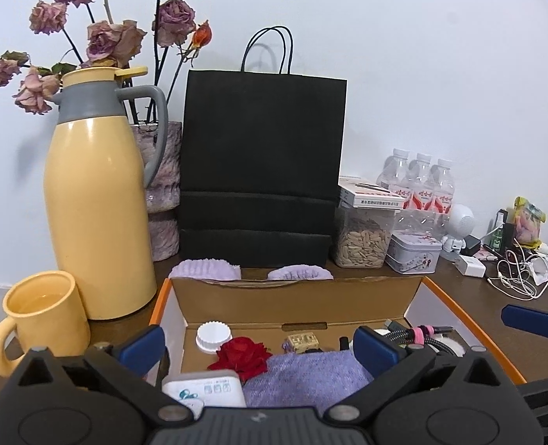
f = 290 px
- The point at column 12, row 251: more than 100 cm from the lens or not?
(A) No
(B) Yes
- A
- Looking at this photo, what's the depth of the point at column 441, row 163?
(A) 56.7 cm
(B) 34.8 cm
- A
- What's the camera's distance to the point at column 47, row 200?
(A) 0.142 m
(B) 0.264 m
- B
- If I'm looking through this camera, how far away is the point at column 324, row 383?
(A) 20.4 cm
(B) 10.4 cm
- A
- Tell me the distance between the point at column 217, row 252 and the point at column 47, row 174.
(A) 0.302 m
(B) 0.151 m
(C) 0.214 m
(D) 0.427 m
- A
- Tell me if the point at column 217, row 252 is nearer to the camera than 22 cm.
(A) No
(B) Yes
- A
